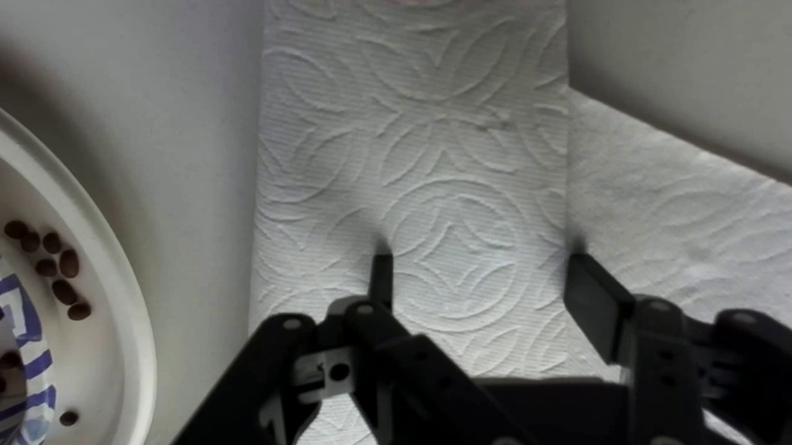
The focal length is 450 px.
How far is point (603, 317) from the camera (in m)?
0.138
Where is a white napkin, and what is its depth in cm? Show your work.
Location: (413, 131)
Edges: (258, 184), (564, 188)
Size in the image = √((564 − 258)² + (188 − 184)²) = 306 px
Actual size ≈ 10.9 cm
Distance = focal length × actual size ÷ size in the image = 450 × 10.9 ÷ 306 = 16.0 cm
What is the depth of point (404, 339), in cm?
10.1
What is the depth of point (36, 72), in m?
0.183
